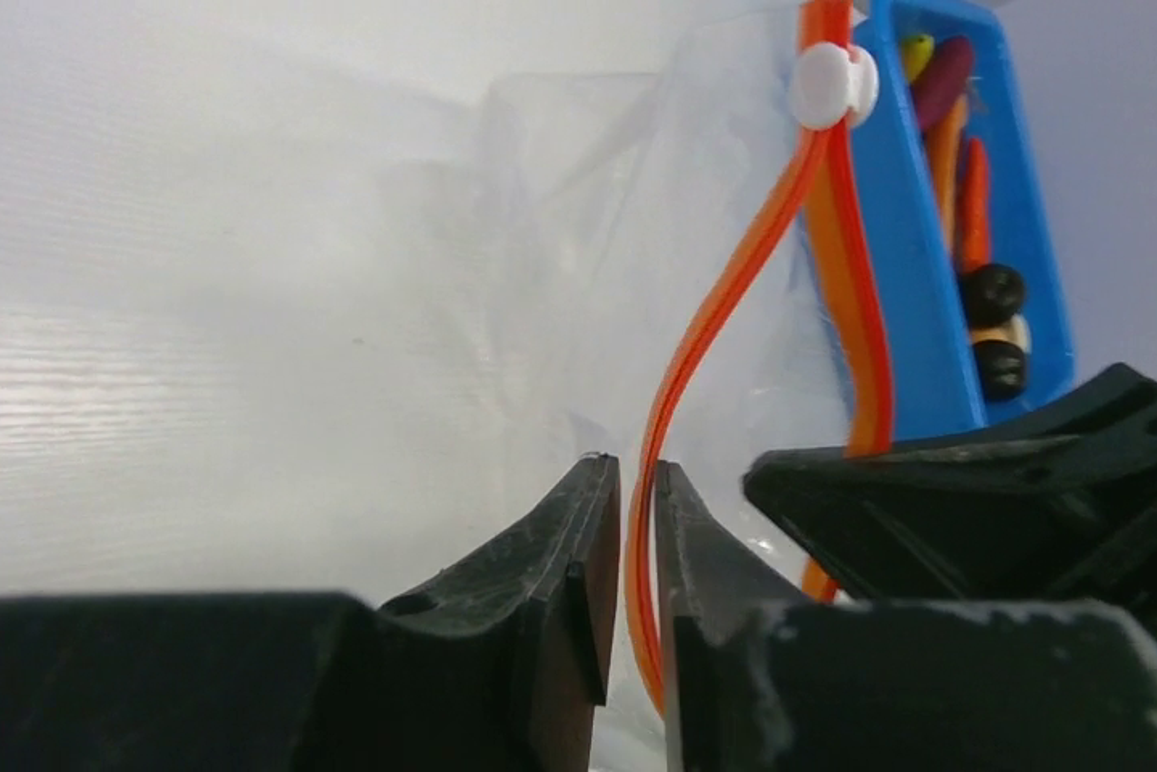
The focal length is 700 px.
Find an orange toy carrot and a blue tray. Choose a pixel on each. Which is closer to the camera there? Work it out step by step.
Orange toy carrot: at (976, 237), depth ≈ 73.9 cm
Blue tray: at (944, 409), depth ≈ 56.1 cm
Comparison: 56.1 < 73.9
Answer: blue tray
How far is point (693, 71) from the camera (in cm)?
53.8
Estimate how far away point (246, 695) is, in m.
0.031
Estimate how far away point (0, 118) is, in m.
0.248
